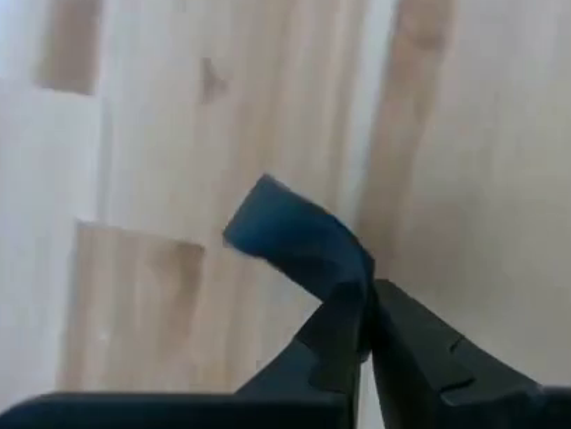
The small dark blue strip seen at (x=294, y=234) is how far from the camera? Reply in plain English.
Along the camera's viewing axis, the small dark blue strip seen at (x=294, y=234) is 13.1 centimeters out.

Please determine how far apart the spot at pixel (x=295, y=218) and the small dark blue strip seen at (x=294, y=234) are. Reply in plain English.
A string stretched from the spot at pixel (x=295, y=218) to the small dark blue strip seen at (x=294, y=234) would measure 0.5 centimeters.

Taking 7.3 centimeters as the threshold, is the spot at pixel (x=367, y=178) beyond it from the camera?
yes

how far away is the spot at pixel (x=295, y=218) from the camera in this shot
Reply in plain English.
The spot at pixel (x=295, y=218) has a depth from the camera of 13.1 centimeters.

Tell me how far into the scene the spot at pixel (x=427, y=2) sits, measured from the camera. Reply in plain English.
Looking through the camera, the spot at pixel (x=427, y=2) is about 12.4 centimeters away.

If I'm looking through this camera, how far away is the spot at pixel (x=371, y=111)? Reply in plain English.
The spot at pixel (x=371, y=111) is at a depth of 13.0 centimeters.

